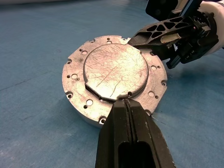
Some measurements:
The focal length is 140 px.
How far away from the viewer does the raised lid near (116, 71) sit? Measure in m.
0.113 m from the camera.

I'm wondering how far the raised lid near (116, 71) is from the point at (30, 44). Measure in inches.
~8.2 in

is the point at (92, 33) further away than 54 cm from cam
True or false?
False.

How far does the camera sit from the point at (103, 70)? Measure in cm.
Roughly 11.3 cm.

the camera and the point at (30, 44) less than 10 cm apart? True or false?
False.

